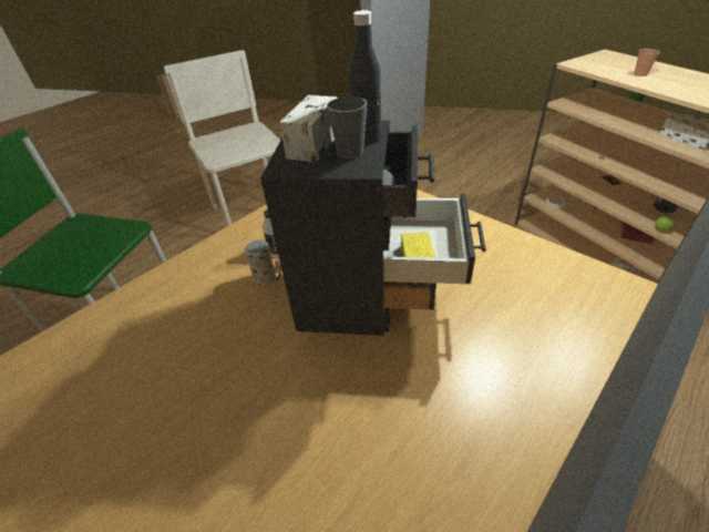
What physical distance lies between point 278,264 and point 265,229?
0.356ft

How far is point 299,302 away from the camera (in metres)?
1.000

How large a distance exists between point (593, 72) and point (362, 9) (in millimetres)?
1340

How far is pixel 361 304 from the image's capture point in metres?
0.981

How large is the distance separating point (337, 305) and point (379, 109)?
44.6cm

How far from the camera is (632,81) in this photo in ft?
5.226

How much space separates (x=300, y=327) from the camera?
1.064 meters

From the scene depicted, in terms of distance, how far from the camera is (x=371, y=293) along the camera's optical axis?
952 mm

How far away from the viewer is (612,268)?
3.883 feet

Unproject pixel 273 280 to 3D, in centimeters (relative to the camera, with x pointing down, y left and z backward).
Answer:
(4.3, 23.7, -121.4)

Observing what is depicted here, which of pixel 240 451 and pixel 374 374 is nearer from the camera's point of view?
pixel 240 451

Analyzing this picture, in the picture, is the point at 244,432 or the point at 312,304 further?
the point at 312,304

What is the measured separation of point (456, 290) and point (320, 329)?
39.1cm

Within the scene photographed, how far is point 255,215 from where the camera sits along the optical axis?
1481mm

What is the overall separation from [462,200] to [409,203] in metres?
0.277

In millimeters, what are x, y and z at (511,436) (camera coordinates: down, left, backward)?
(343, -316, -844)

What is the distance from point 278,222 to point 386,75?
2181mm

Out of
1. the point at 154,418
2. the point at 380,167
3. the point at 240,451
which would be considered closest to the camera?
the point at 380,167

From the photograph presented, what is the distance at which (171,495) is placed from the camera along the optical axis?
79.4 centimetres

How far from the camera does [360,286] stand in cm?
94.2

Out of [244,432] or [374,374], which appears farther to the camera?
[374,374]

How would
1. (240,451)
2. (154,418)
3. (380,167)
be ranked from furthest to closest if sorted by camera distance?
1. (154,418)
2. (240,451)
3. (380,167)

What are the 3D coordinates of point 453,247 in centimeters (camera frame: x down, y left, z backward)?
(-4.4, -23.8, -100.5)
